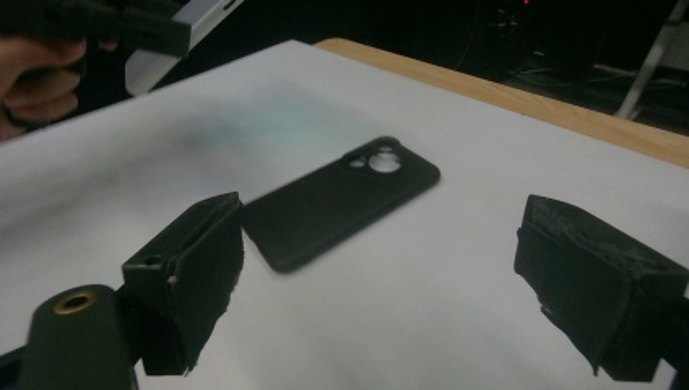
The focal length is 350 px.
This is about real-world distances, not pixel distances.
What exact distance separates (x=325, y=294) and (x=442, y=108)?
0.872 feet

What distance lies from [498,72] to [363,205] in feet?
5.76

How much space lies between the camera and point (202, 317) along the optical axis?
7.3cm

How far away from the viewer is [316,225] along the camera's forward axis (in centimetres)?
26.5

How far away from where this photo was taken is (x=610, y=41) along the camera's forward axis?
1376mm

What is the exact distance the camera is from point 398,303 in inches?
8.79

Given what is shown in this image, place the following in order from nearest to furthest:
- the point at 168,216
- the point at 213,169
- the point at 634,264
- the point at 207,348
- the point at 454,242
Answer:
1. the point at 634,264
2. the point at 207,348
3. the point at 454,242
4. the point at 168,216
5. the point at 213,169

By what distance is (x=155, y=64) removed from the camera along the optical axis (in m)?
0.27

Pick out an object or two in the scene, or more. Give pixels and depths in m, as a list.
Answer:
- case [342, 202]: 0.281 m

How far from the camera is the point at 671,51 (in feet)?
4.05

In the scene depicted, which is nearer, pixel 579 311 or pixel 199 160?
pixel 579 311

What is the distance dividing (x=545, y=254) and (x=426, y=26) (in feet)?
5.05

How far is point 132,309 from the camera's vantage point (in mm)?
64

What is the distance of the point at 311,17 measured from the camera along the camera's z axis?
4.781 ft

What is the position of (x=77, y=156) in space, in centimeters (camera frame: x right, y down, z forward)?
(-28.4, -4.0, 37.4)

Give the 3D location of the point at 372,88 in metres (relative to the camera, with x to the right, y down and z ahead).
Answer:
(0.037, -0.134, 0.447)

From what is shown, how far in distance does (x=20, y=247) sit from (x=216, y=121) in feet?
0.70

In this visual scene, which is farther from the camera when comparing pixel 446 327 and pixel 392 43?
pixel 392 43
